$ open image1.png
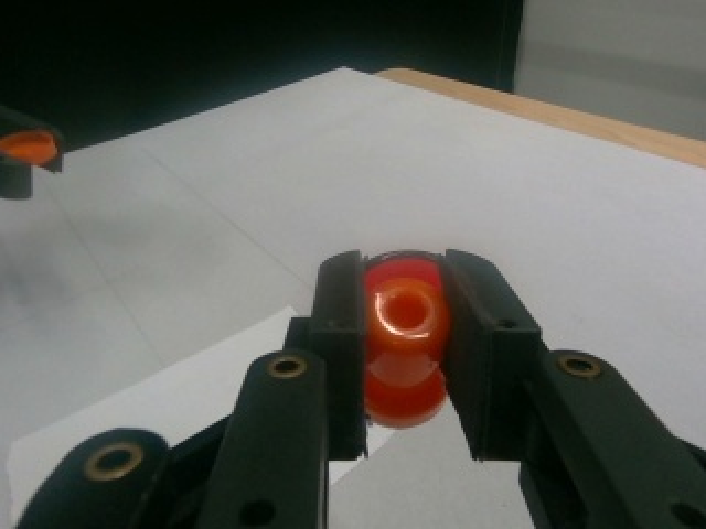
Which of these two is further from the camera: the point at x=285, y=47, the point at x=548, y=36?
The point at x=548, y=36
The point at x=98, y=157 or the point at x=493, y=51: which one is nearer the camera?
The point at x=98, y=157
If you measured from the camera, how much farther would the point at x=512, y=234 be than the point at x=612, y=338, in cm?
About 7.8 centimetres
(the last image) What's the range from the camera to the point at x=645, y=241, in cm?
About 29.7 centimetres
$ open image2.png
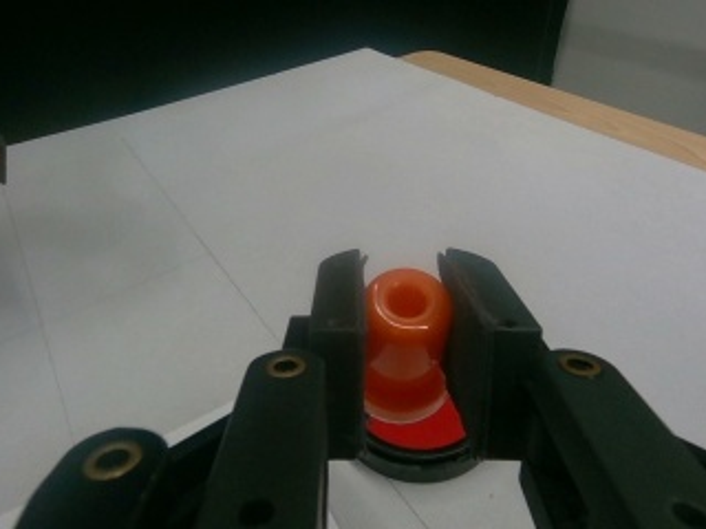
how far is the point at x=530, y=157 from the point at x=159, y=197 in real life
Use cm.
About 26.4 centimetres
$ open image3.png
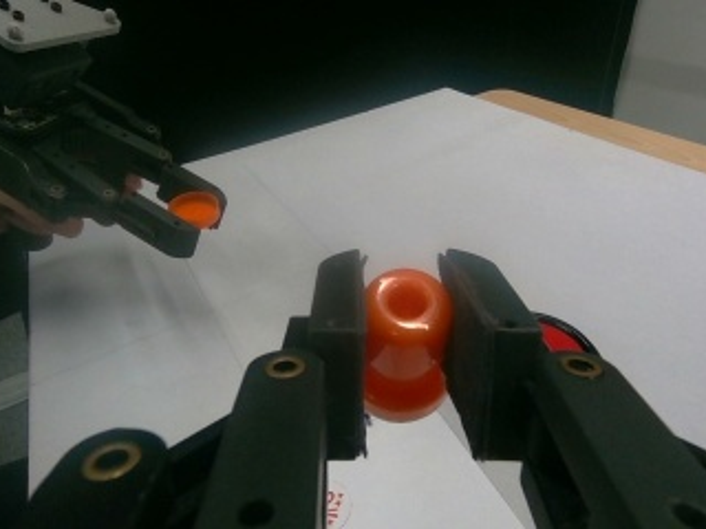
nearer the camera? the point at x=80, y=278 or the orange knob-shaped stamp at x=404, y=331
The orange knob-shaped stamp at x=404, y=331
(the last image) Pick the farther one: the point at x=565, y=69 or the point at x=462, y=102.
The point at x=565, y=69
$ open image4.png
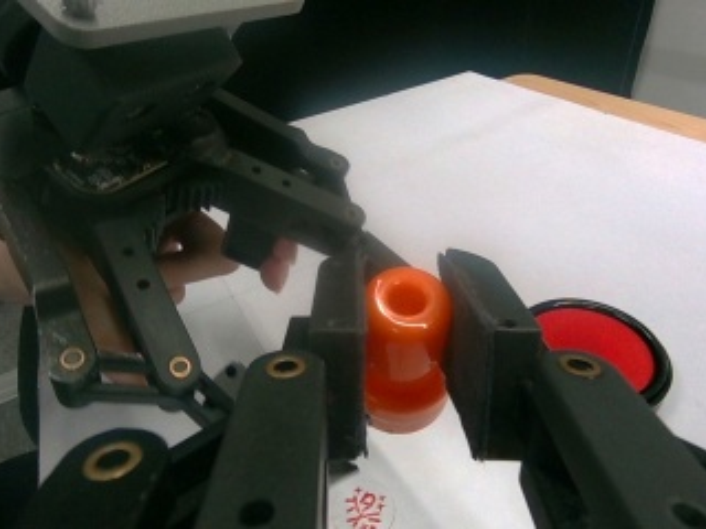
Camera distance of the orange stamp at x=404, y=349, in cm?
About 8.3 centimetres
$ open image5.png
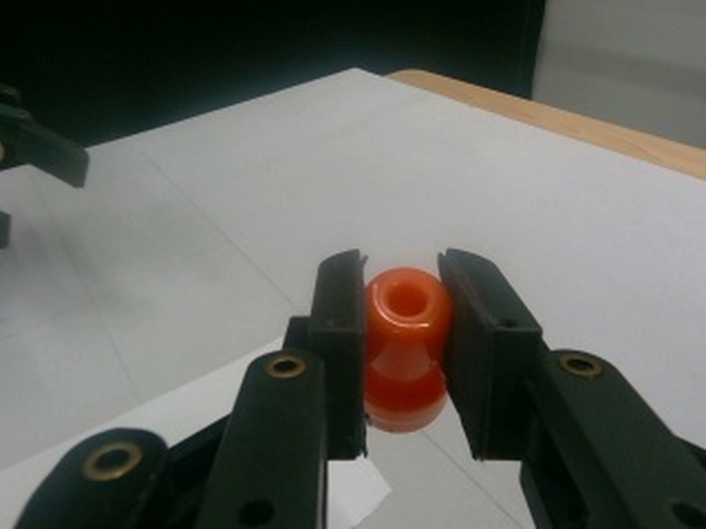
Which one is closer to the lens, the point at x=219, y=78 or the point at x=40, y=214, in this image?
The point at x=40, y=214
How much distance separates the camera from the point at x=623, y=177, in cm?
About 35.9 centimetres
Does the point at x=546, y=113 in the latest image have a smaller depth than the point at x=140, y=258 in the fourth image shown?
Nope
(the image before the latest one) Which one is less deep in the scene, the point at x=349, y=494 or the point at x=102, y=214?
The point at x=102, y=214
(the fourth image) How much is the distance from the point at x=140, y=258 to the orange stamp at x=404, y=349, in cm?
About 7.5 centimetres
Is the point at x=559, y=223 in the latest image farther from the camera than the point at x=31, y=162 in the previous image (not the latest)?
Yep
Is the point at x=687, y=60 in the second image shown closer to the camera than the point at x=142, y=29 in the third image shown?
Nope
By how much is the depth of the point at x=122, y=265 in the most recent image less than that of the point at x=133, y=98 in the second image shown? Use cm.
17.4 centimetres
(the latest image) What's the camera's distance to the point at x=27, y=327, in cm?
About 27.8 centimetres
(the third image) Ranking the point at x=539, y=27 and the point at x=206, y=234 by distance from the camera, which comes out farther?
The point at x=539, y=27
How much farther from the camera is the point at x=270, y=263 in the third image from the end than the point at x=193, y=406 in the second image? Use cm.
14.4 centimetres
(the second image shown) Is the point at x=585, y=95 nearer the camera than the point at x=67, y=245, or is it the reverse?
The point at x=67, y=245
